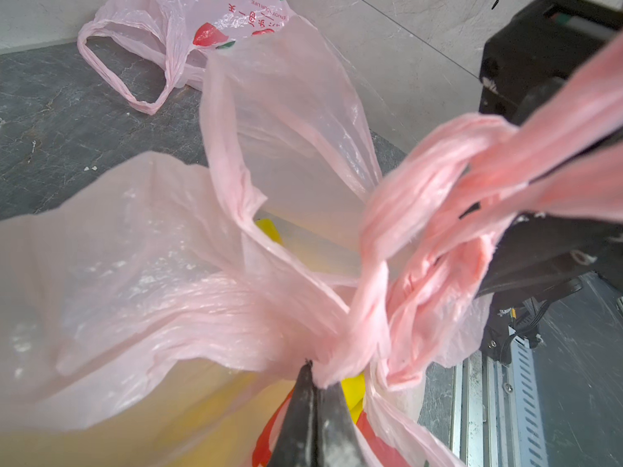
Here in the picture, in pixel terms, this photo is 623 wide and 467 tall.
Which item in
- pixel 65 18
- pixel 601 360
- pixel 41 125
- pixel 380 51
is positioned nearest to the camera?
pixel 41 125

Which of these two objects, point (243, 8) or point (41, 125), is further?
point (243, 8)

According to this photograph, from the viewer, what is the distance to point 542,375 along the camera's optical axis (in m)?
0.410

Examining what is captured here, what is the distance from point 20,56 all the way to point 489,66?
0.556 metres

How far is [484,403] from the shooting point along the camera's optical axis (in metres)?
0.351

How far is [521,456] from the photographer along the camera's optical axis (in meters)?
0.328

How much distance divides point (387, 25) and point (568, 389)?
67.7cm

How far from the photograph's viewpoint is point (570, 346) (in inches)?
18.35

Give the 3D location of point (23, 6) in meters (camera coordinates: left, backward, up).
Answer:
(0.400, -0.386, 0.295)

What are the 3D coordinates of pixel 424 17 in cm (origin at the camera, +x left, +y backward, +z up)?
(-22.2, -52.9, 39.7)

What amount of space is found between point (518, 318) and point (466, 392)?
17.1cm

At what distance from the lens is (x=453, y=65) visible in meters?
0.555

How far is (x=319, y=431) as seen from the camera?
0.224 ft

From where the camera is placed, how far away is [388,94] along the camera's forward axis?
640mm

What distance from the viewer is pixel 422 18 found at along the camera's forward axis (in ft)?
1.745

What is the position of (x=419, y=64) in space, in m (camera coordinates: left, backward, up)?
(-0.230, -0.579, 0.337)

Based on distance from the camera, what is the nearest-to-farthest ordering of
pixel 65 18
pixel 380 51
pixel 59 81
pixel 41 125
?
1. pixel 41 125
2. pixel 59 81
3. pixel 65 18
4. pixel 380 51

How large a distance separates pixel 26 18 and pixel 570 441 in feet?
3.007

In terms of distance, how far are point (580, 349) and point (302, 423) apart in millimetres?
629

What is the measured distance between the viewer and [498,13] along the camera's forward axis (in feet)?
1.579

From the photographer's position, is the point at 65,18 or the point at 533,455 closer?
the point at 533,455

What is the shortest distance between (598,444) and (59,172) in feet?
2.427

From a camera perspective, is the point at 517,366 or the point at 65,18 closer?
the point at 517,366
